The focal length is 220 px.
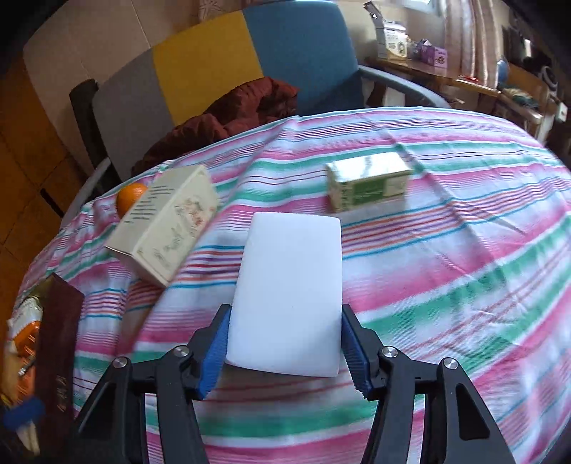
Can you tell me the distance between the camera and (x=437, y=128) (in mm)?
235

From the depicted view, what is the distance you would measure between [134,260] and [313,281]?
0.12 m

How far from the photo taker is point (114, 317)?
0.16m

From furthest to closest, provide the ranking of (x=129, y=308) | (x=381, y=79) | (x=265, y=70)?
(x=265, y=70) > (x=381, y=79) > (x=129, y=308)

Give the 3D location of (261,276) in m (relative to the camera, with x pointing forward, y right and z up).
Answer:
(0.117, -0.013, -0.014)

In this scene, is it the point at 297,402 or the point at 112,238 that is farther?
the point at 112,238

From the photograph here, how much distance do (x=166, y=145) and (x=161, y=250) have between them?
46.7 centimetres

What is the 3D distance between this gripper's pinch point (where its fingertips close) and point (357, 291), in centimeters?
4.5

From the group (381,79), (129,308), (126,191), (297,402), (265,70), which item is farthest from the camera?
(265,70)

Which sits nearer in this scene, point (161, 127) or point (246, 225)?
point (246, 225)

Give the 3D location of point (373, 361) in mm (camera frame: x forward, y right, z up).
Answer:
(68, 32, -40)

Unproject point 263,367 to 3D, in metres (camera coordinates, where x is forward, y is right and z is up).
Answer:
(0.090, -0.010, -0.054)

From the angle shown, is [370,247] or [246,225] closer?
[370,247]

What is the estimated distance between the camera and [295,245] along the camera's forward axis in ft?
0.41

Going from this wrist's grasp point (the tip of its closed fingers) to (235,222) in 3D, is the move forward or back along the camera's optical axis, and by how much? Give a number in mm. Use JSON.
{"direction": "forward", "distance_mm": 44}

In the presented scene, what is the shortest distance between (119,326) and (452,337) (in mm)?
263

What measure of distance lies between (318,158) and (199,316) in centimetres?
19.4

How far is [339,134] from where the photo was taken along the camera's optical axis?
25.0 centimetres

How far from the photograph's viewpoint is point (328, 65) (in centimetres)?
57.9

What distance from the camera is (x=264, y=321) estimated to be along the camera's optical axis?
3.98 inches

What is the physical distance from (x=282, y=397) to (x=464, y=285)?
0.455 ft

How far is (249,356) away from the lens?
3.65 inches

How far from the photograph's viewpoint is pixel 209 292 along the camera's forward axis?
147 millimetres

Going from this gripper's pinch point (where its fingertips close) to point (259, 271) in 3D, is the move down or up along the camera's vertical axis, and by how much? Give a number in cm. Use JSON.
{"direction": "up", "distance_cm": 2.5}

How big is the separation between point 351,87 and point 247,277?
86.6 centimetres

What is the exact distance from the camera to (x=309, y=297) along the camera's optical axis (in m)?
0.11

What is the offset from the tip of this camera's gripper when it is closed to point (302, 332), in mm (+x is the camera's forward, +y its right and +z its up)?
(-33, 7, -1)
